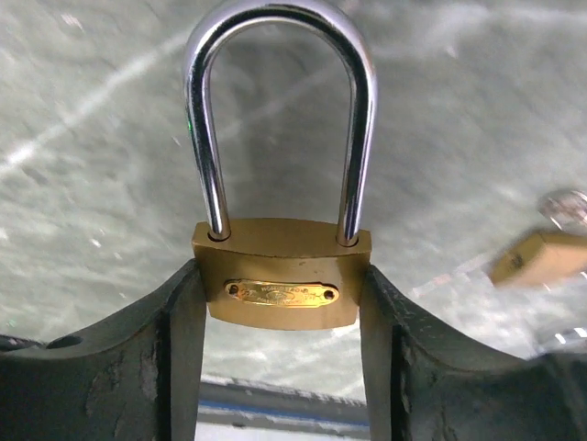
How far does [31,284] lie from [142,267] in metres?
0.055

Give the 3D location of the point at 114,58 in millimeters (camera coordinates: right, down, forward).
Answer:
(-46, -42, 103)

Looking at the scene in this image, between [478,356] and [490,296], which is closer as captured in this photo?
[478,356]

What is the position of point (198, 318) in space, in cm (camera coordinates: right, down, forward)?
(-2.7, 2.8, 11.5)

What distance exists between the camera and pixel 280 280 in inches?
5.10

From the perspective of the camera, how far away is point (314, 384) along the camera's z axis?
330mm

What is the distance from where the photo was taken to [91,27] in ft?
0.318

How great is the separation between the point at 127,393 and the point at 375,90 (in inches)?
3.11

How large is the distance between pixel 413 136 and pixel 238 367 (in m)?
0.226

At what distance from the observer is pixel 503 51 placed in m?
0.106

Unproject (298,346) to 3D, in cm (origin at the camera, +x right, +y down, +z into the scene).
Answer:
(0.3, 8.4, 26.3)

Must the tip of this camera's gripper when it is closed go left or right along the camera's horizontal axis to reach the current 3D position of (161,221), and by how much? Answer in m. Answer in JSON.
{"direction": "left", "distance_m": 0.050}

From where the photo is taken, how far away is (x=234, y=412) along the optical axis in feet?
1.219

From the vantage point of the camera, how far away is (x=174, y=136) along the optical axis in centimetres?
12.4

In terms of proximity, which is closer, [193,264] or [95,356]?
[95,356]

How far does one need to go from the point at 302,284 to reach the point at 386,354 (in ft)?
0.140

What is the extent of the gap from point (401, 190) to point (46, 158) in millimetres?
122

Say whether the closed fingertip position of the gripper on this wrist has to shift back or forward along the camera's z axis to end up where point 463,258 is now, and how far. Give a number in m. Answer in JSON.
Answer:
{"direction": "forward", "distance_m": 0.039}

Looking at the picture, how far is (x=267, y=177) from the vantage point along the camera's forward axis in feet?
0.459

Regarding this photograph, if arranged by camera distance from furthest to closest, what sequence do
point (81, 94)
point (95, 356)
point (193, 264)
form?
point (193, 264)
point (81, 94)
point (95, 356)

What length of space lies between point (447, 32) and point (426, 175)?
5.3 cm

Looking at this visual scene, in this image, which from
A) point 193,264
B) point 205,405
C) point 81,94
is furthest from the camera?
point 205,405

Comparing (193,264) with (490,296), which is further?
(490,296)

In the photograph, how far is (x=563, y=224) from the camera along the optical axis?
0.170 m

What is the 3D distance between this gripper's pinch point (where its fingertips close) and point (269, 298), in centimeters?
1.7

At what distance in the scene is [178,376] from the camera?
9.7 cm

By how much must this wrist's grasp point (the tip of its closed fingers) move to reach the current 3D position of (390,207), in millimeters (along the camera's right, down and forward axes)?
(40, -24, 6)
